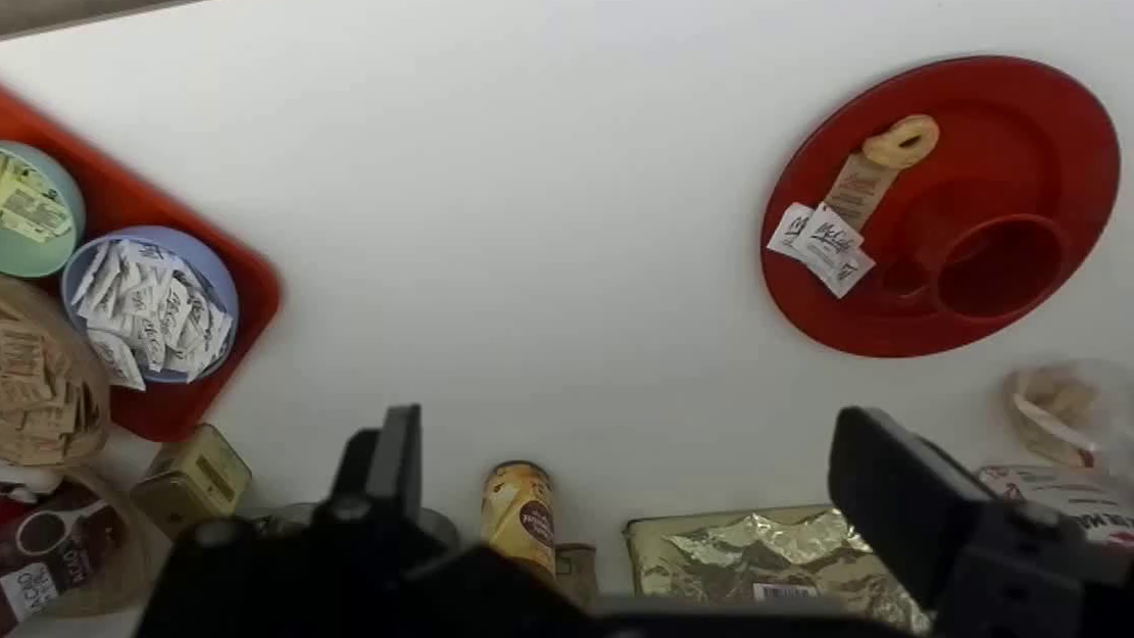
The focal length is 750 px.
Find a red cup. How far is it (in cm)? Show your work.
Location: (982, 261)
Edge pixels: (957, 317), (1005, 185)
Size in the image = sqrt((1005 - 957)^2 + (317 - 185)^2) = 140 px
Actual size: about 11.1 cm
Distance from the camera = focal length * actual size / size in the image = 750 * 11.1 / 140 = 59.5 cm
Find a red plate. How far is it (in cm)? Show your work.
Location: (1027, 134)
Edge pixels: (879, 85), (1001, 328)
Size in the image = sqrt((1001 - 879)^2 + (328 - 85)^2) = 272 px
Actual size: about 21.9 cm
Distance from the camera = focal length * actual size / size in the image = 750 * 21.9 / 272 = 60.4 cm
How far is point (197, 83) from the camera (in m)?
0.616
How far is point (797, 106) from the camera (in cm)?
58.1
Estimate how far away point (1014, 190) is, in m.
0.602
